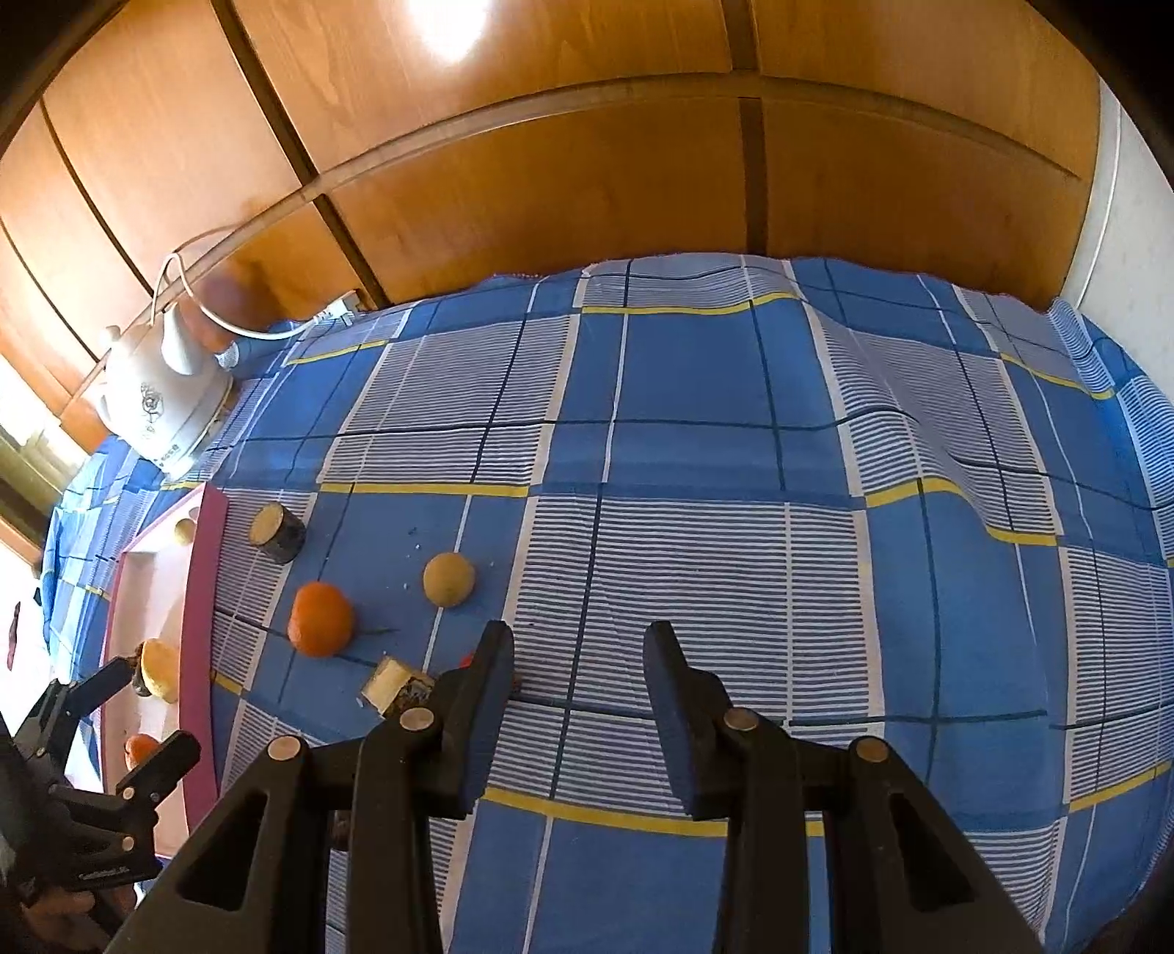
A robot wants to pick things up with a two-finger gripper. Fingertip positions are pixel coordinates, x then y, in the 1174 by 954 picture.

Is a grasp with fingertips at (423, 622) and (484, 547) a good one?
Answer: Yes

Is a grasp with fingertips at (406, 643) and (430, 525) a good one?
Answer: No

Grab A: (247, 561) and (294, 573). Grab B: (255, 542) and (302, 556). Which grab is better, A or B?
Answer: B

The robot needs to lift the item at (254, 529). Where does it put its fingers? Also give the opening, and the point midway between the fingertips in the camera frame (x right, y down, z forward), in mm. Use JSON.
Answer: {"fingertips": [[263, 569], [302, 503]], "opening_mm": 55, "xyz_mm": [-203, 16, 263]}

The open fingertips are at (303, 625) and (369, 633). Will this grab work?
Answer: Yes

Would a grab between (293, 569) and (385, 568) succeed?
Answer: No

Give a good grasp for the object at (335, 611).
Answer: [[321, 699], [343, 561]]

